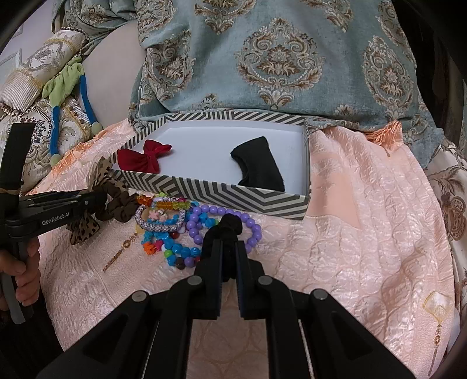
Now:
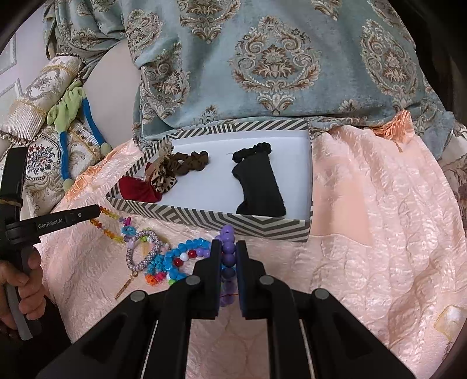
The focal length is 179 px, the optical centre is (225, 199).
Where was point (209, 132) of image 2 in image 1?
[208, 117]
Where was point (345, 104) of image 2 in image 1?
[340, 108]
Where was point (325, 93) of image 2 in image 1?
[323, 96]
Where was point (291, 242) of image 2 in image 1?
[288, 219]
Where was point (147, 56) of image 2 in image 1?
[155, 39]
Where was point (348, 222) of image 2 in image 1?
[340, 206]
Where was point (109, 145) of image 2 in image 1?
[100, 124]
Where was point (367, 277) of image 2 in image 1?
[360, 255]
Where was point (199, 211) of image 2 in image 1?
[202, 182]
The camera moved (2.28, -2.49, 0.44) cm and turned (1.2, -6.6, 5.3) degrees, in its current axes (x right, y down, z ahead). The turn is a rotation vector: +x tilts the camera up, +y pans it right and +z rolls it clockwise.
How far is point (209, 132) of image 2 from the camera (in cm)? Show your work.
Match in image 1: (208, 117)
Lens distortion: too large to triangulate
Estimated depth: about 37.2 cm
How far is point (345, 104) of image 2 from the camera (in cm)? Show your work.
Match in image 1: (340, 108)
Lens distortion: too large to triangulate
Estimated depth: about 27.4 cm
